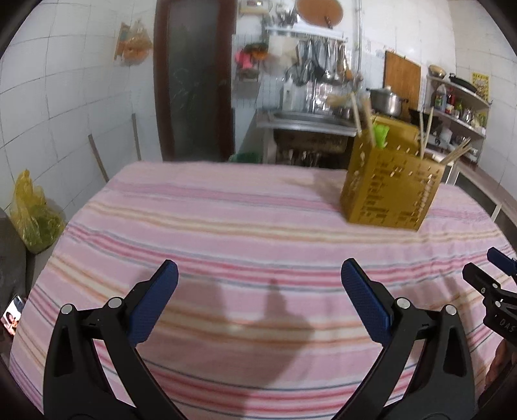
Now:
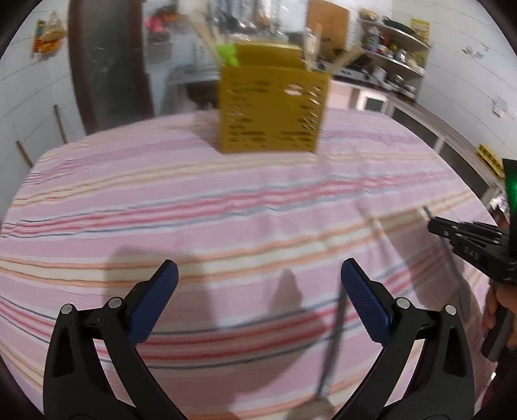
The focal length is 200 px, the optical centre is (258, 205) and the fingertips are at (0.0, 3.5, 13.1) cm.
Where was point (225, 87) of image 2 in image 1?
[372, 167]
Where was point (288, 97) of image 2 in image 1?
[411, 181]
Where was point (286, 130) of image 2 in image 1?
[403, 210]
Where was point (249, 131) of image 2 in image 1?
[377, 208]
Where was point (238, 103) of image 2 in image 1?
[376, 181]
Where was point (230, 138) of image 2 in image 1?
[362, 212]
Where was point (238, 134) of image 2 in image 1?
[368, 209]
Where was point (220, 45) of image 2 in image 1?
[375, 129]
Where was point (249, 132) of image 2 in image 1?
[377, 208]
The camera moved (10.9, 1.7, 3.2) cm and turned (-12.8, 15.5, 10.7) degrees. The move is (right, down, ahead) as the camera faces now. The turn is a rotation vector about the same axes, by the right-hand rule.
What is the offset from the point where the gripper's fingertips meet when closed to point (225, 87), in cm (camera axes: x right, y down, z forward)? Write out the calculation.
In image 1: (372, 167)
Lens distortion: too large to triangulate
Estimated depth ≈ 21.3 cm
Right of the camera ≈ -4.1 cm
Down from the camera ≈ -14.5 cm
From the fingertips = (right, down, depth) - fingertips = (-4.1, -14.5, 21.3) - (0.0, 3.5, 13.1) = (-4.1, -18.0, 8.2) cm
Between the fingers? no
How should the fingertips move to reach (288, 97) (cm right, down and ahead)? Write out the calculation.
In image 1: (411, 181)
Lens distortion: too large to triangulate
Estimated depth ≈ 23.5 cm
Right of the camera ≈ 4.0 cm
Down from the camera ≈ -14.4 cm
From the fingertips = (right, down, depth) - fingertips = (4.0, -14.4, 23.5) - (0.0, 3.5, 13.1) = (4.0, -17.9, 10.4) cm
Between the fingers? no
